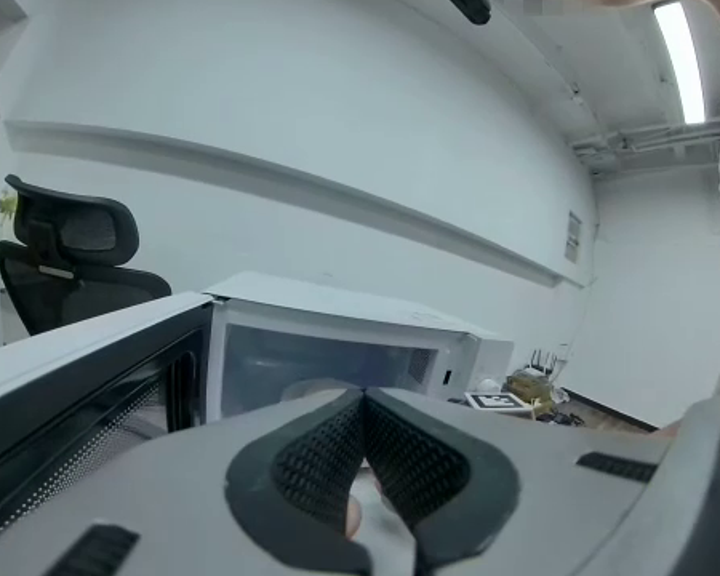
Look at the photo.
The depth at the point at [304, 308] is 275 millimeters.
The estimated distance from the point at [384, 213] to the point at [159, 159] is 1365 millimeters.
Relative to the camera, the point at [384, 213] sits at a depth of 1485 millimeters.
The point at [280, 280] is at a depth of 460 millimeters.
The point at [159, 159] has a depth from the camera of 976 millimeters.
The point at [167, 228] has a depth from the camera of 1062 millimeters.
